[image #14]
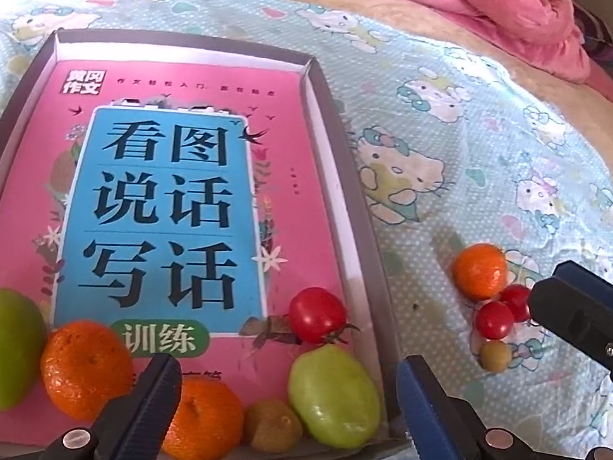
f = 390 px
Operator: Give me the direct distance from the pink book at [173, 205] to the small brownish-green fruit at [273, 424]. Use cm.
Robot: Around 13.5 centimeters.
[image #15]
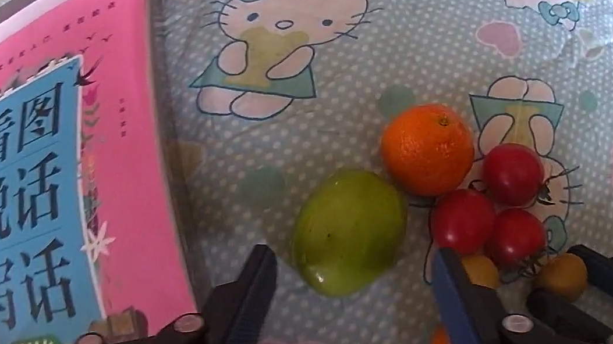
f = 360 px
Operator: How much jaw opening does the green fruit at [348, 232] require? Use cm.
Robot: Around 5.1 centimeters.
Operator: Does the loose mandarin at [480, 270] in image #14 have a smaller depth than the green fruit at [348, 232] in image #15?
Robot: No.
